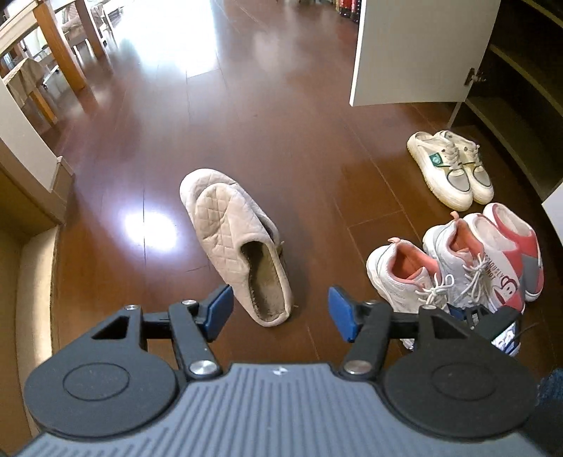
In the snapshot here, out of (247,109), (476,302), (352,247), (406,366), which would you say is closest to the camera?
(406,366)

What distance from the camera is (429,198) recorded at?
0.569 meters

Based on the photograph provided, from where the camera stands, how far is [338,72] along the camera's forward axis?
846mm

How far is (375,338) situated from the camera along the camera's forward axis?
7.6 cm

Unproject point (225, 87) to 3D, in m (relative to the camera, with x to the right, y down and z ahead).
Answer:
(-0.204, -0.513, 0.814)

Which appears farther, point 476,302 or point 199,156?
point 199,156

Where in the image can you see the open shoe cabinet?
(521, 88)

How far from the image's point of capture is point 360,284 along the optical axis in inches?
19.00

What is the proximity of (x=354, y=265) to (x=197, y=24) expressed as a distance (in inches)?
70.75

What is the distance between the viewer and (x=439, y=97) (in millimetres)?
562

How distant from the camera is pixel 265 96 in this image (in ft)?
2.536

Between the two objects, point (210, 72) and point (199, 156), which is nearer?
point (199, 156)

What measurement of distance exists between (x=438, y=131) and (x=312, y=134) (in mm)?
416

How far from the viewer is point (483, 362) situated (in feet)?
0.169

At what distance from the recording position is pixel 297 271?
0.500m

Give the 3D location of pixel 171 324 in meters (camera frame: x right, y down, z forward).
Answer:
(-0.040, 0.033, 0.085)

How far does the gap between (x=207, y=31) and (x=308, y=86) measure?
939mm

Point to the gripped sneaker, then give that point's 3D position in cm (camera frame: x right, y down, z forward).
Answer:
(401, 271), at (20.5, 6.7, 42.4)

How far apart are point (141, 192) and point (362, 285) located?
1.874 feet
